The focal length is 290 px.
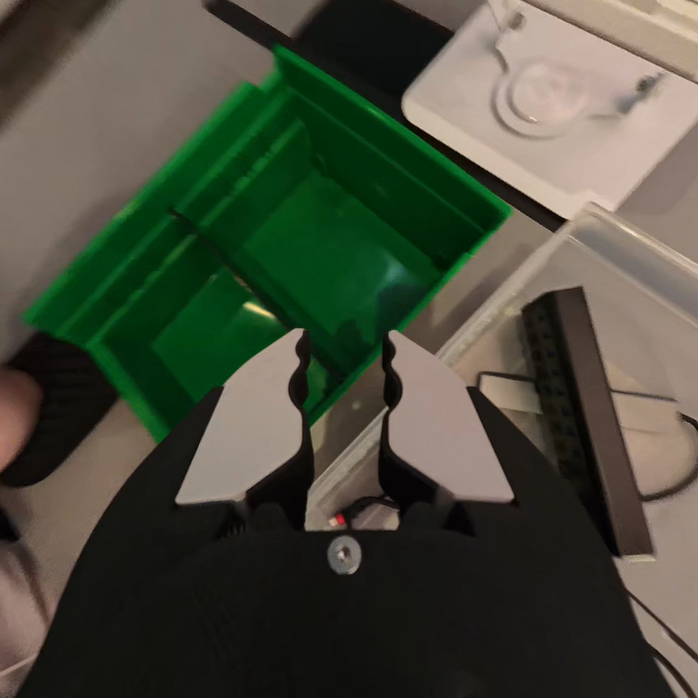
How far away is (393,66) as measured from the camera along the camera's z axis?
0.314 m

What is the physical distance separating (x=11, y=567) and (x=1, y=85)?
2.502 meters

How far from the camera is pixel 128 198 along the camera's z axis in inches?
13.81

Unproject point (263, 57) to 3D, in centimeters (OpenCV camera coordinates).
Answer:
(-10.1, -34.3, 34.6)

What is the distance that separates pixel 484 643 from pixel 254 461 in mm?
53

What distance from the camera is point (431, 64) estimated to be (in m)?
0.305

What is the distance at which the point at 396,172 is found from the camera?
0.217 metres

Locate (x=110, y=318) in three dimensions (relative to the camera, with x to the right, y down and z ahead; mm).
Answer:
(-216, -28, 266)

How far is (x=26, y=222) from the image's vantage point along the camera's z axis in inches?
14.69

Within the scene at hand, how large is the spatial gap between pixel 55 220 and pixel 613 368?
61.7 cm

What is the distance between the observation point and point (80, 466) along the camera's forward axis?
0.310 m

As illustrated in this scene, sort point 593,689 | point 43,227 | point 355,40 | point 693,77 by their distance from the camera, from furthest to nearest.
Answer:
point 43,227 → point 355,40 → point 693,77 → point 593,689

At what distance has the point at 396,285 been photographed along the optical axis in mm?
279

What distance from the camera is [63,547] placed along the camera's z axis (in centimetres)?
30.1

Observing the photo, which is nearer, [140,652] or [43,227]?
[140,652]

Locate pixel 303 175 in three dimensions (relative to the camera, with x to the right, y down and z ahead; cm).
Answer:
(-4.8, -18.2, 30.8)

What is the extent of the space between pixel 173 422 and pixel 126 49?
1.620ft

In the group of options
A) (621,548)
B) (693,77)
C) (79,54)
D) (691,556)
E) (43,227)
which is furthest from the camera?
(79,54)

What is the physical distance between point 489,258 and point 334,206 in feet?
0.524

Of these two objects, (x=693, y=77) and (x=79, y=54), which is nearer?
(x=693, y=77)

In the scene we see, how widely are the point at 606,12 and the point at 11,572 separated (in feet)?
2.052

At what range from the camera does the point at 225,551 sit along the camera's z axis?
51 millimetres

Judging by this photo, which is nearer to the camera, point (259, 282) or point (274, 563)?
point (274, 563)
